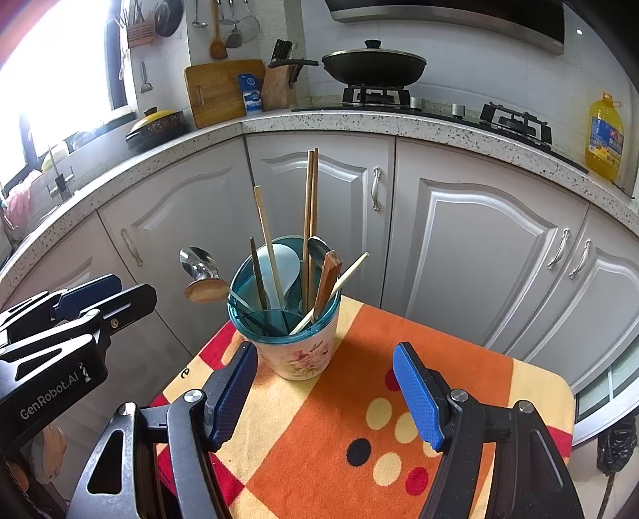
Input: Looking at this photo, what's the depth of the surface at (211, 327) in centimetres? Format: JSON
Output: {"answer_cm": 79.7}
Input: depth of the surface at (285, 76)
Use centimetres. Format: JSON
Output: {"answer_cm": 71.6}
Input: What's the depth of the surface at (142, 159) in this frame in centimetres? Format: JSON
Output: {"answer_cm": 40.5}
